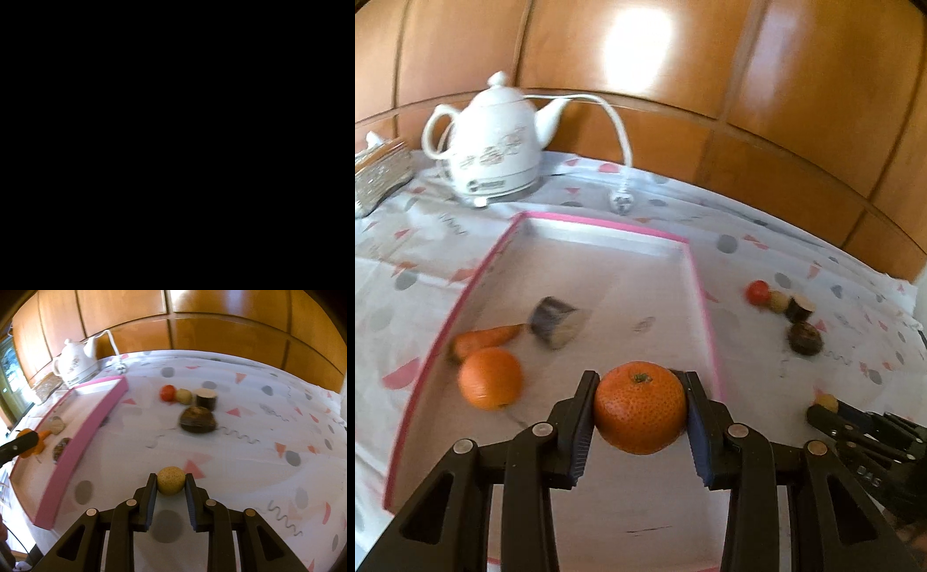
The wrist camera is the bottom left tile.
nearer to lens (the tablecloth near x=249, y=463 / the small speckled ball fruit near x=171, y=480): The small speckled ball fruit
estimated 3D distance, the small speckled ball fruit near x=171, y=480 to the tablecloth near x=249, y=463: 97 mm
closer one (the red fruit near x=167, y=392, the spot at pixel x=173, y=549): The spot at pixel x=173, y=549
